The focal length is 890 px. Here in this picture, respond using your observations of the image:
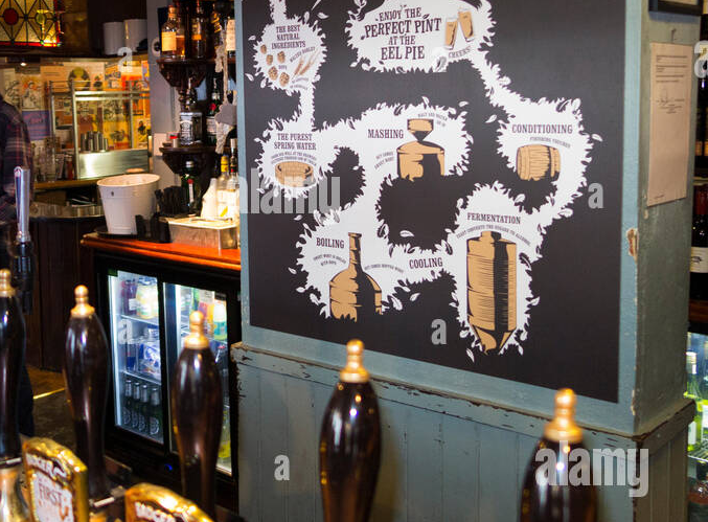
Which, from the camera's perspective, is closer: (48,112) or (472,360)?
(472,360)

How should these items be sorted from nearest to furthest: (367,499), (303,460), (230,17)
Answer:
1. (367,499)
2. (303,460)
3. (230,17)

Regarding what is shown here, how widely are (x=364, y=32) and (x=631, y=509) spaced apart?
4.56ft

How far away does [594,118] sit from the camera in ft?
6.78

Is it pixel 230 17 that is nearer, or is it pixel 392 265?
pixel 392 265

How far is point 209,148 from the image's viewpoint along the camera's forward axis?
206 inches

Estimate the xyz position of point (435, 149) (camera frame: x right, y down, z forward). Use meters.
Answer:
(0.21, -0.29, 2.35)

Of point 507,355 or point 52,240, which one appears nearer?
point 507,355

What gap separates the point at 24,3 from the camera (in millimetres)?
8324

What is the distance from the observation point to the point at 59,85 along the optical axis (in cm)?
878

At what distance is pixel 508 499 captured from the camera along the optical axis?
225 cm

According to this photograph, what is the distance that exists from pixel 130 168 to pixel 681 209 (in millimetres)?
7648

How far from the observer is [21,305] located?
123cm

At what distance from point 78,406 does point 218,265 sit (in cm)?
282

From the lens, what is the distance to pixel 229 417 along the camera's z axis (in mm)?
3947

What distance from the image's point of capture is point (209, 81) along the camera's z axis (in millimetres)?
6230

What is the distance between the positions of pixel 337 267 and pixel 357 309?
0.14 meters

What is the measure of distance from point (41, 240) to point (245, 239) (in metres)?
3.65

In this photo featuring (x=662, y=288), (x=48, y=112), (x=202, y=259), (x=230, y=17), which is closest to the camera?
(x=662, y=288)

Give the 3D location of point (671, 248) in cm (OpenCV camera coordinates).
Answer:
(76, -3, 220)

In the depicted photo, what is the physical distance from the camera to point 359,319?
255 cm

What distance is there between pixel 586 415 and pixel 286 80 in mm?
1279

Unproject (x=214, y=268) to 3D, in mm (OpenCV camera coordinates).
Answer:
(-609, 32, 3836)
